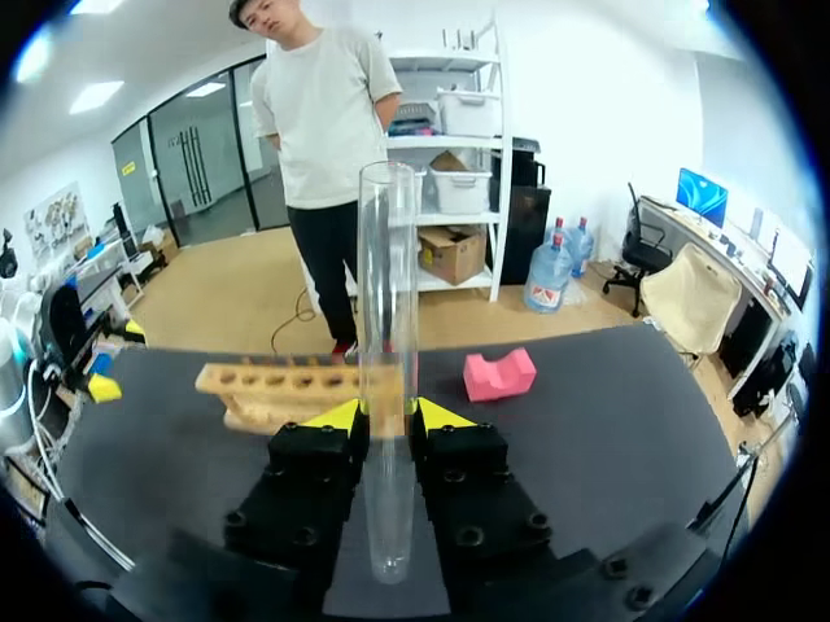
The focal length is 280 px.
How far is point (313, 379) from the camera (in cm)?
24.6
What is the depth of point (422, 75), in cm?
127.5
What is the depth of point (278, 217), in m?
3.12
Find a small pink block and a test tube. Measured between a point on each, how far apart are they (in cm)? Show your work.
Small pink block: at (509, 376), depth: about 30.5 cm
Test tube: at (387, 239), depth: about 9.9 cm
Difference in the image plane: about 17.9 cm
Depth difference = 30.5 - 9.9 = 20.6 cm
Distance = sqrt(difference in the image plane^2 + depth difference^2) = sqrt(17.9^2 + 20.6^2) = 27.3 cm
